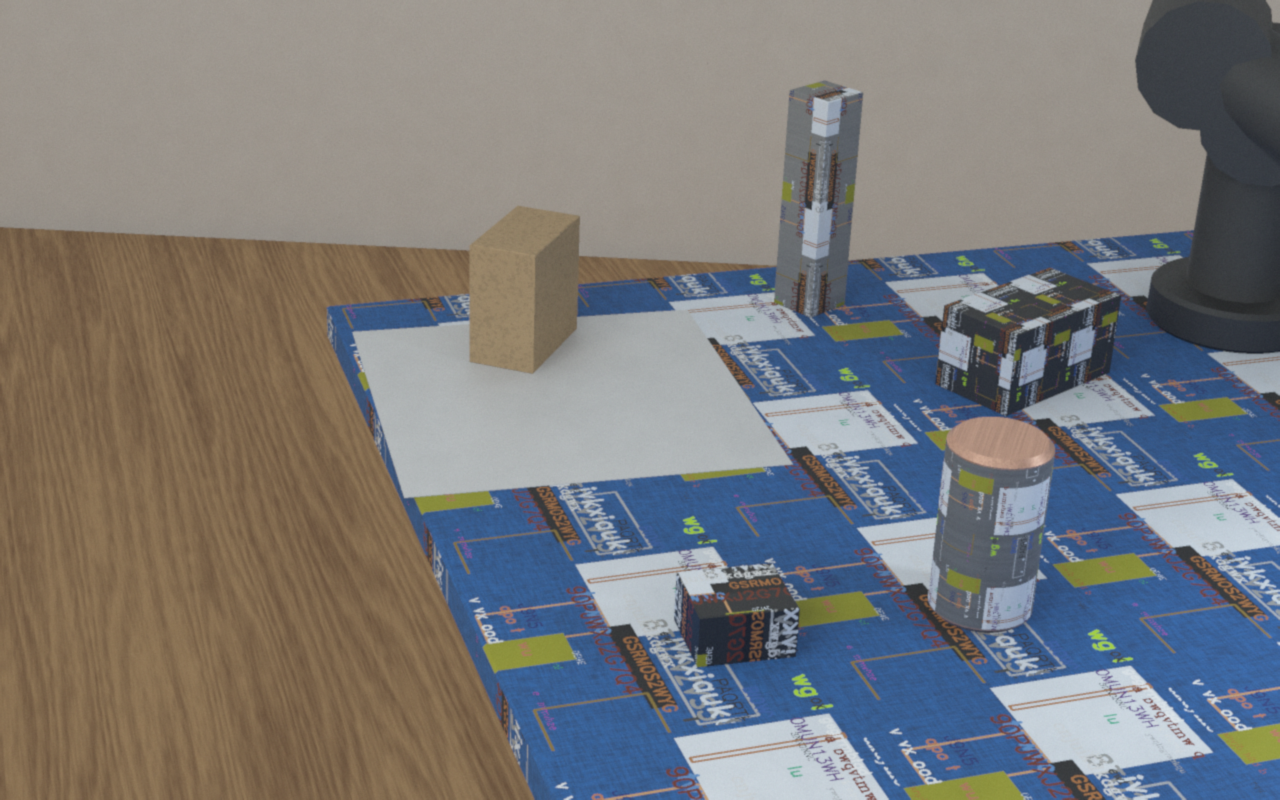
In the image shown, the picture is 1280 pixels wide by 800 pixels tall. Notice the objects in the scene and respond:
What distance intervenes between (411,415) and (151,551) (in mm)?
1511

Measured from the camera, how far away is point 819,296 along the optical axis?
1.711m

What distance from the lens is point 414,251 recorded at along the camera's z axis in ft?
13.080

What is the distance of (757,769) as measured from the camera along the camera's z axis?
114.0 cm

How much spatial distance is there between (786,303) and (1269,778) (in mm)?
687

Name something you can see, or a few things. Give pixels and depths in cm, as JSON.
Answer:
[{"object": "box", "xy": [1027, 340], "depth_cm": 153.9}]

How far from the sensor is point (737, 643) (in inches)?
48.37

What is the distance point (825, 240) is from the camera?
1690 millimetres

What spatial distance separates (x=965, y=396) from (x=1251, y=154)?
0.995 ft

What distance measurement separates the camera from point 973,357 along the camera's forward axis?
5.137ft

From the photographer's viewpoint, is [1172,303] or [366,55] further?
[366,55]

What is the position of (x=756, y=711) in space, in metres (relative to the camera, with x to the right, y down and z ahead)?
(0.068, 0.181, 1.191)

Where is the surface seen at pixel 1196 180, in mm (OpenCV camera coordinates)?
(1058, -417, 3887)

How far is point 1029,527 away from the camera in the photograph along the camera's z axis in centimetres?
124.7

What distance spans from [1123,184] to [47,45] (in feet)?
6.738

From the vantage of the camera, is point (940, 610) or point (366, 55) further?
point (366, 55)

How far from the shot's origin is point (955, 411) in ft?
5.126

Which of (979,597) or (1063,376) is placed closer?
(979,597)
